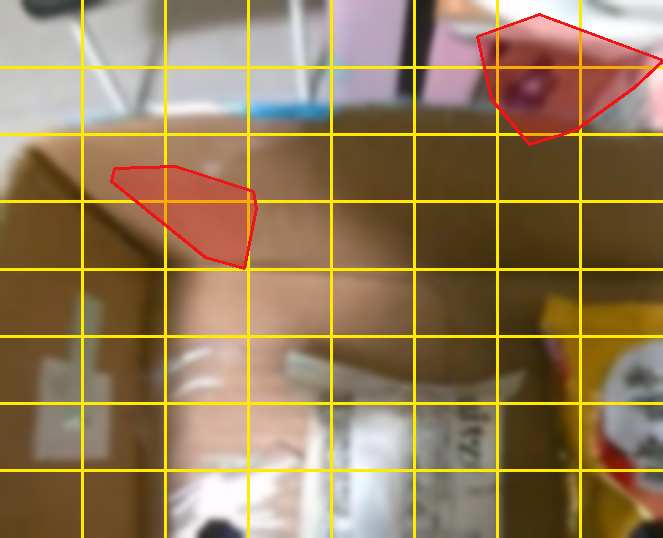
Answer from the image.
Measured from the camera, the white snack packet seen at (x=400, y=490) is 6.8 inches away.
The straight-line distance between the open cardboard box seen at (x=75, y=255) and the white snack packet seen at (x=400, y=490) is 4.9 inches.
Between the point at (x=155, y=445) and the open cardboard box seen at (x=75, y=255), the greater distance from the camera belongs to the point at (x=155, y=445).
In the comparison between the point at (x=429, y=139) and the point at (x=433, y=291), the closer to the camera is the point at (x=429, y=139).
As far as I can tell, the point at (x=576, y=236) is 6.7 inches from the camera.
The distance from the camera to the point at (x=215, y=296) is 8.3 inches.
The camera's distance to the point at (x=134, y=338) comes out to 7.8 inches.
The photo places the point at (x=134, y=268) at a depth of 7.8 inches.
